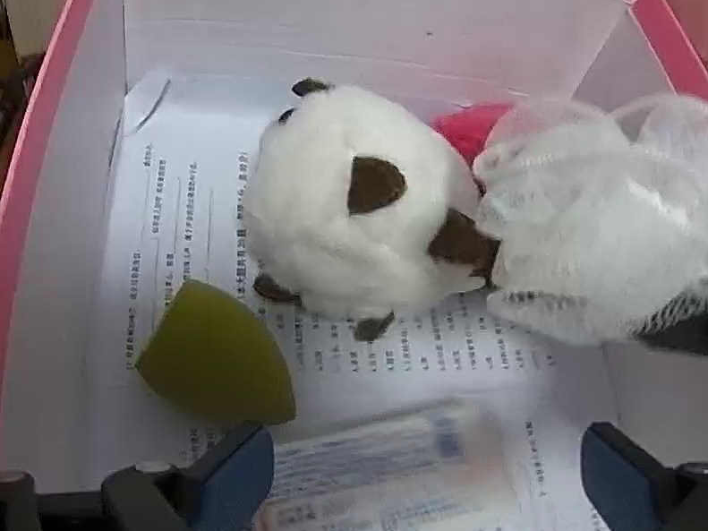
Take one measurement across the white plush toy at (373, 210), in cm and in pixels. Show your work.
Physical span ≈ 7.2 cm
Edges: (329, 315), (414, 115)
Span in pixels = √((414 − 329)² + (315 − 115)²) = 217 px
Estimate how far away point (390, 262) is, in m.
0.206
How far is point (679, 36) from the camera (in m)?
0.227
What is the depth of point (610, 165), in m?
0.154
